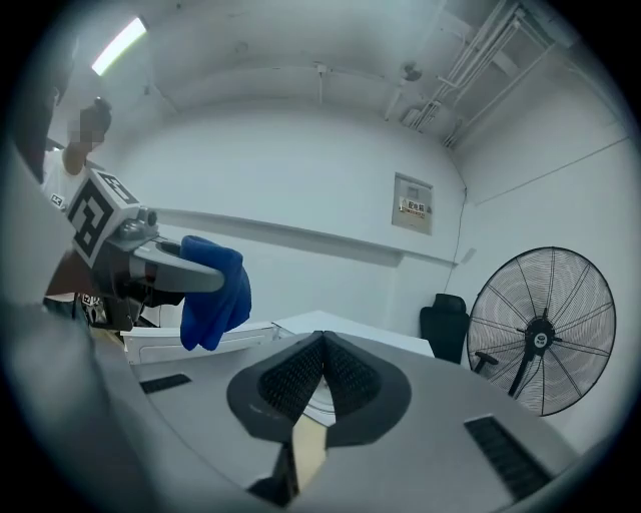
the blue cloth @ 214,312 or the spot at pixel 338,162 in front:
the blue cloth @ 214,312
Euclidean distance the spot at pixel 246,190 to the blue cloth @ 214,312:
1.34 meters
the spot at pixel 261,155 depth:
1.20 meters
